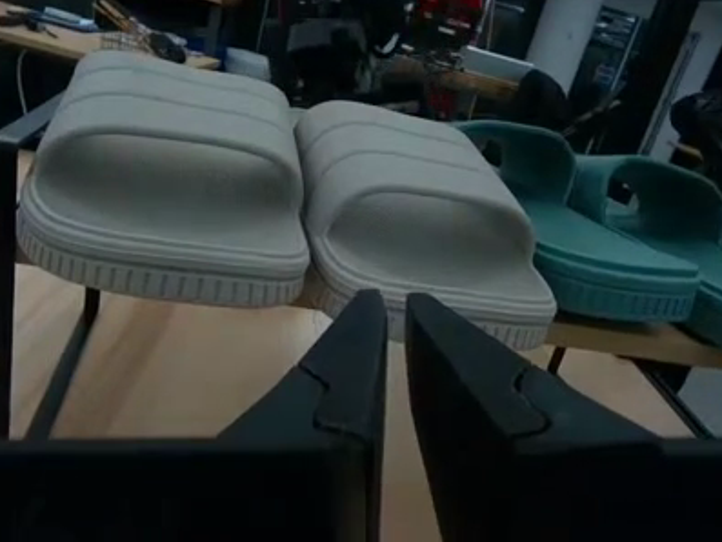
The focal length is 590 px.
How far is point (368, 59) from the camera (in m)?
0.561
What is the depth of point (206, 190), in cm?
21.3
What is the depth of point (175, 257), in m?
0.185
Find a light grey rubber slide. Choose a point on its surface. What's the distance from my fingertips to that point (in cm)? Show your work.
Where the fingertips would meet: pixel (395, 322), depth ≈ 11.0 cm
Light grey rubber slide: pixel (164, 188), depth ≈ 20.9 cm
Forward = object depth - fingertip depth = 20.9 - 11.0 = 9.9 cm
Right of the fingertips ≈ -7.3 cm
Down from the fingertips ≈ -3.0 cm
Total distance = √(forward² + right² + down²) = √(9.9² + (-7.3)² + (-3.0)²) = 12.7 cm
